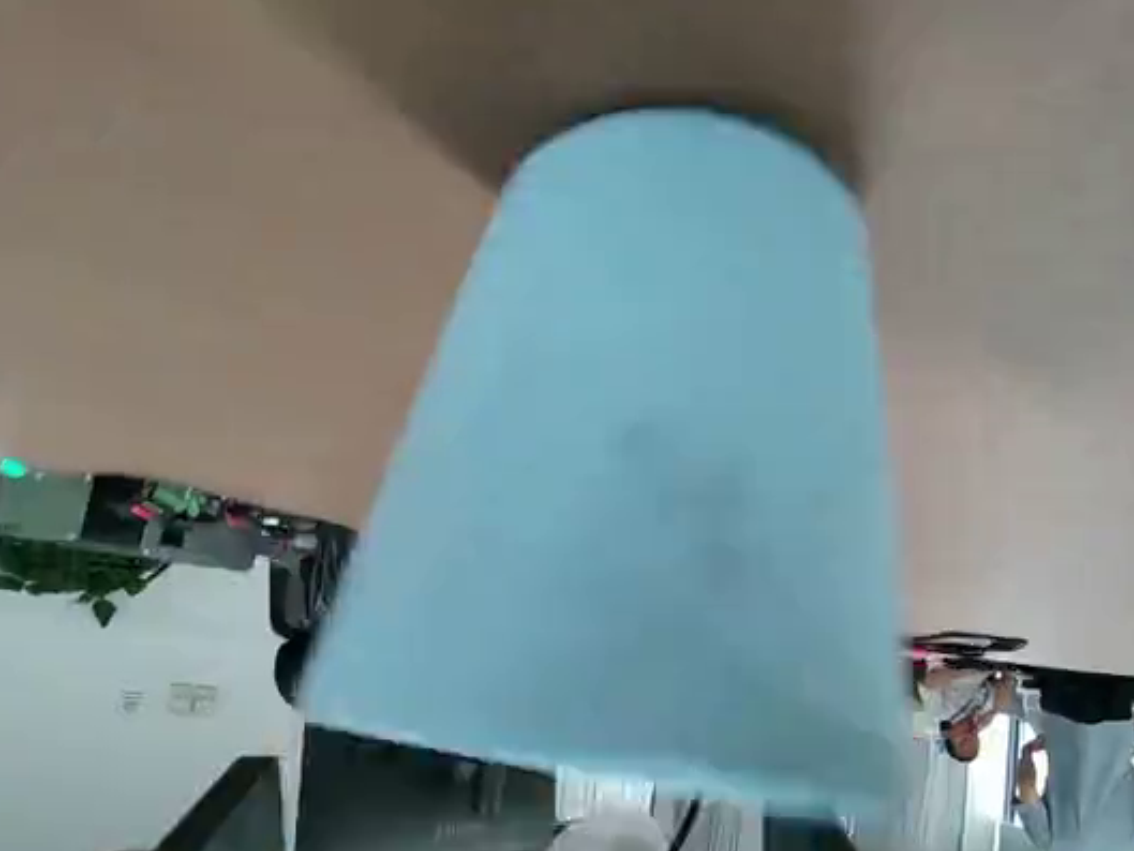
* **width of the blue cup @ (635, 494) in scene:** 5.9 cm
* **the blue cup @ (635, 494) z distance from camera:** 8.3 cm
